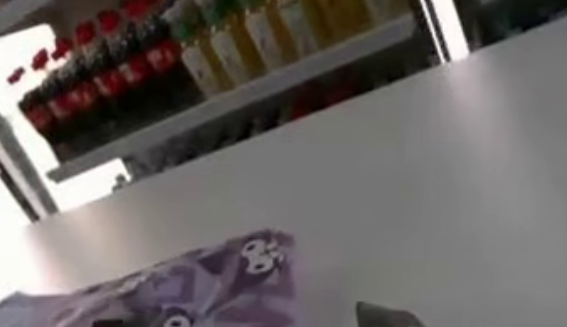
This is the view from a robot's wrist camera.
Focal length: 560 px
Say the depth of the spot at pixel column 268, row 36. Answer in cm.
Depth: 106.4cm.

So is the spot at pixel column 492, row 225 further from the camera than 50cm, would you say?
No.

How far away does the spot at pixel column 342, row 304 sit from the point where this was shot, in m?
Approximately 0.286m.

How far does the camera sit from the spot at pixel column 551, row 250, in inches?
The spot at pixel column 551, row 250 sits about 10.1in away.

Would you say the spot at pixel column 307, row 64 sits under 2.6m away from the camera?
Yes.

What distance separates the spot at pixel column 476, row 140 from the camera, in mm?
366mm from the camera.

